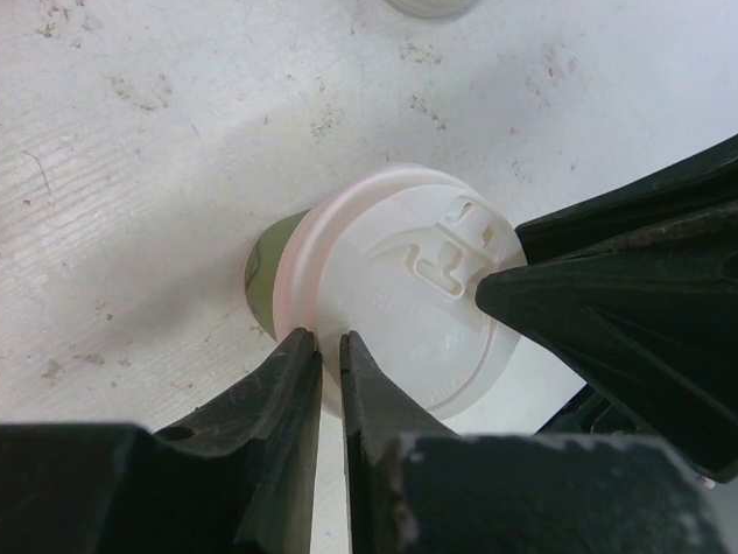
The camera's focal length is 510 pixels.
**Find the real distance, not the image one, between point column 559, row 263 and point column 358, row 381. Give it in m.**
0.074

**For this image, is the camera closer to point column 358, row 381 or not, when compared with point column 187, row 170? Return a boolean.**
true

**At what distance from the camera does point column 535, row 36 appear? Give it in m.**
0.335

